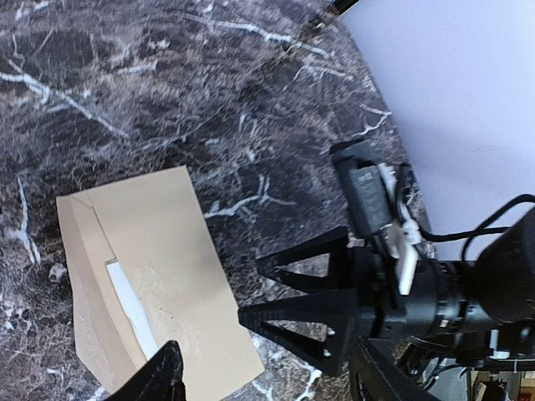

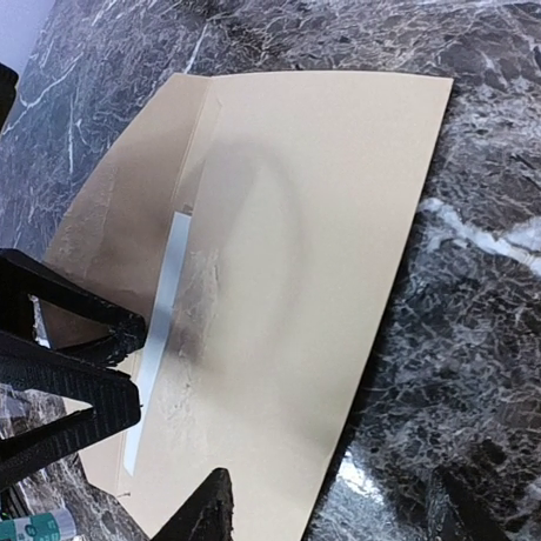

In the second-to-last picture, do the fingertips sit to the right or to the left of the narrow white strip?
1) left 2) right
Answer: 2
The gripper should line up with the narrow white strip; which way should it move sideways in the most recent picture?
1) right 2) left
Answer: 2
